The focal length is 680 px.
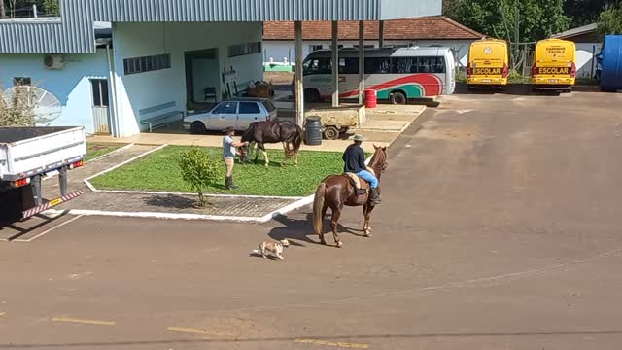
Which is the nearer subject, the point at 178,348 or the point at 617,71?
the point at 178,348

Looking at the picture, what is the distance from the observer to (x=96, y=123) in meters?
24.9

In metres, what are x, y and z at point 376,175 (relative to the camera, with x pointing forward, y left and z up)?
(13.30, -1.29, -0.01)

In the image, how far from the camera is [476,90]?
38.1 metres

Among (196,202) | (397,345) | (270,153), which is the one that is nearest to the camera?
(397,345)

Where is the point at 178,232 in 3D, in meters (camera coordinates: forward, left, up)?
(13.54, 2.65, -1.16)

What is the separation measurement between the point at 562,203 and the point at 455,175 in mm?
3560

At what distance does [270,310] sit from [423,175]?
9732 millimetres

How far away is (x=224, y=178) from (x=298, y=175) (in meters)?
1.98

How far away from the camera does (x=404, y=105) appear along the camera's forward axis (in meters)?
32.0

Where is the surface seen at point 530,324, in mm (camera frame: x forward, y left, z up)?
(8922, -2885, -1964)

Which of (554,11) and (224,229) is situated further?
(554,11)

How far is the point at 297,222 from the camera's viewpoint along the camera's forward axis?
14.2 m

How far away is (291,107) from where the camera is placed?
3225 cm

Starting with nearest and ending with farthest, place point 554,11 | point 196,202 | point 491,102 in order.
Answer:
point 196,202 < point 491,102 < point 554,11

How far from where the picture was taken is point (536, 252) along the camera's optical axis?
39.4 ft

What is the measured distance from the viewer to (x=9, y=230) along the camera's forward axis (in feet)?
45.8

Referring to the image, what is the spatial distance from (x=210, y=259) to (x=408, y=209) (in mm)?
5053

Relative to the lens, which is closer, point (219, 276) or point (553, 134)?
point (219, 276)

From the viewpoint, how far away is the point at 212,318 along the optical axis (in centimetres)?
931

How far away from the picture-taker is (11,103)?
65.5ft

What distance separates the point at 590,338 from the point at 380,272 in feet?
11.5

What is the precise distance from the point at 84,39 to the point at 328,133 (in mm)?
9130
